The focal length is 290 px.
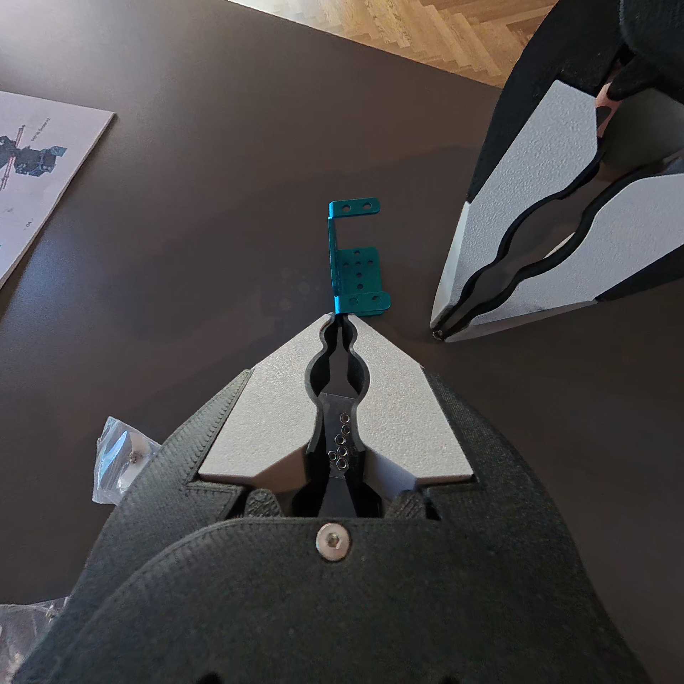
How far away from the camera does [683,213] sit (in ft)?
0.281

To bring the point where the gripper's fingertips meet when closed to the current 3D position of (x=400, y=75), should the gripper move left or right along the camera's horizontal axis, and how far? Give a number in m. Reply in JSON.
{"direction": "right", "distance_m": 0.045}

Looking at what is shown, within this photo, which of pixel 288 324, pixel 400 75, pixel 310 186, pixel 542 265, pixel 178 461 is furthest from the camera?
pixel 400 75

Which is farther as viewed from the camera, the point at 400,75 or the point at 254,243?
the point at 400,75

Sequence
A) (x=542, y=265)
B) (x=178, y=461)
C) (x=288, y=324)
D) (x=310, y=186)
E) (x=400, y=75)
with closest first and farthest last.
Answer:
(x=178, y=461), (x=542, y=265), (x=288, y=324), (x=310, y=186), (x=400, y=75)

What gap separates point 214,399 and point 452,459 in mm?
67

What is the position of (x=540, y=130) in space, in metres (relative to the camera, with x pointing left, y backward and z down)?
(-0.066, -0.096, -0.071)

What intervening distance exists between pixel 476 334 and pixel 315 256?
0.102m

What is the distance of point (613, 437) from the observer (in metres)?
0.143

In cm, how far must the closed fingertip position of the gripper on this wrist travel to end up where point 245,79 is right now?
21.4

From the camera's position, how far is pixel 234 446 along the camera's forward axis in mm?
71

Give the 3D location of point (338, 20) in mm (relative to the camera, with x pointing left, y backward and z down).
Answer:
(20, -1889, -2116)

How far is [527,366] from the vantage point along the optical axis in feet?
0.507

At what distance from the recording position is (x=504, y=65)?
1.766m

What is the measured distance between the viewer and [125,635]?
0.041 metres

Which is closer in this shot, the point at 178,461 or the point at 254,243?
the point at 178,461

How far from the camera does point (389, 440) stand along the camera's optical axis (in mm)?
72

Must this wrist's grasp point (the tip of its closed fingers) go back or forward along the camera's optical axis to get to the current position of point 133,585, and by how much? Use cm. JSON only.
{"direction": "back", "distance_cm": 10.7}

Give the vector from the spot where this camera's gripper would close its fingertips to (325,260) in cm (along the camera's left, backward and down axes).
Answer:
(1.0, -2.4, -3.6)

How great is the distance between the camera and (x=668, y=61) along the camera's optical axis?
7.4cm

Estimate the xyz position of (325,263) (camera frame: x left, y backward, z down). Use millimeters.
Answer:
(10, -176, -48)

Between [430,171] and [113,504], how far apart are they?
0.265 metres

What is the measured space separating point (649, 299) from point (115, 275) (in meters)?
0.315

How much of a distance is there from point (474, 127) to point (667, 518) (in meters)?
0.250

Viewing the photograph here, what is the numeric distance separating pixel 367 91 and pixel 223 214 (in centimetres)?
14.5

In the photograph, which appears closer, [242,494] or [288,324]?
[242,494]

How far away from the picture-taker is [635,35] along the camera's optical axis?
7.5 cm
